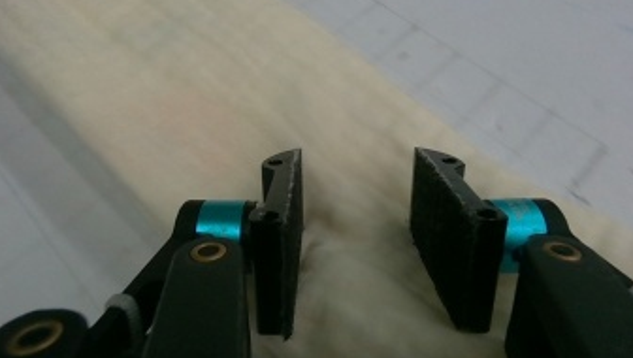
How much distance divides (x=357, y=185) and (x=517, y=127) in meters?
0.061

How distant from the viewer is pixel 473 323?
0.078 metres

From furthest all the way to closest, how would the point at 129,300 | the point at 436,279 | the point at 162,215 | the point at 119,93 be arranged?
the point at 119,93
the point at 162,215
the point at 436,279
the point at 129,300

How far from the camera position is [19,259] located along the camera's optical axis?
0.362 feet

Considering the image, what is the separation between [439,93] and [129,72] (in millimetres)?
110

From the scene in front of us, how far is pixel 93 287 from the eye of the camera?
107 millimetres

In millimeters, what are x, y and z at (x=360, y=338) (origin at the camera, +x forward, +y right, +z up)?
(101, 11, -39)

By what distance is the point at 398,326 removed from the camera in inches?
3.79

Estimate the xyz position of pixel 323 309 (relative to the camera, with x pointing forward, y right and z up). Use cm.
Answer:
(9.1, 0.1, -2.9)

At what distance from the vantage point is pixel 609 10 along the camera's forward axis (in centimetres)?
16.8

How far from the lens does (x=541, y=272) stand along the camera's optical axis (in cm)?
6.1

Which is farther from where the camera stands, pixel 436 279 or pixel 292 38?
pixel 292 38

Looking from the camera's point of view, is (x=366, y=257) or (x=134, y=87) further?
(x=134, y=87)

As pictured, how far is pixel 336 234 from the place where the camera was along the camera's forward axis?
11.0 cm

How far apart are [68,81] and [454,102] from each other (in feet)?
0.440

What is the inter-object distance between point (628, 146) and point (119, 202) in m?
0.162

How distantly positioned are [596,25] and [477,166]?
0.093m

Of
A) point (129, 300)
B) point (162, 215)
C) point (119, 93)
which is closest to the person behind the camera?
point (129, 300)

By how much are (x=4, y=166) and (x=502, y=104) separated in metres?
0.162

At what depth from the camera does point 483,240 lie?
0.231 feet

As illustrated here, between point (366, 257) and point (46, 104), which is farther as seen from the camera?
point (46, 104)

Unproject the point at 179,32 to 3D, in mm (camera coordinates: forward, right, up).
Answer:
(153, -52, 55)

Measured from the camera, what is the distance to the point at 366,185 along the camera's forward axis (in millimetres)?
123
